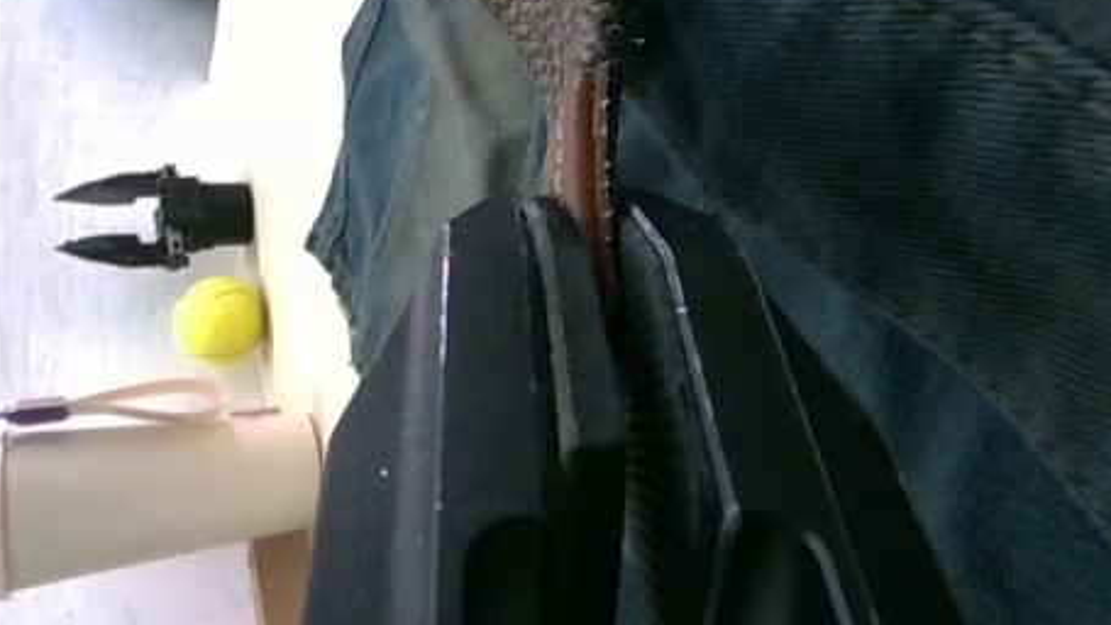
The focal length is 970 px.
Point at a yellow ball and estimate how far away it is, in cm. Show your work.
Location: (218, 318)
Edge pixels: (174, 318), (262, 318)
Span in the image = 262 - 174 = 88 px
Real span ≈ 6.3 cm
Depth = focal length · real span / span in the image = 970 · 6.3 / 88 = 69.4 cm
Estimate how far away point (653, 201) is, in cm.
8.3
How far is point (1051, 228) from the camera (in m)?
0.086
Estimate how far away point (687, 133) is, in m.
0.118
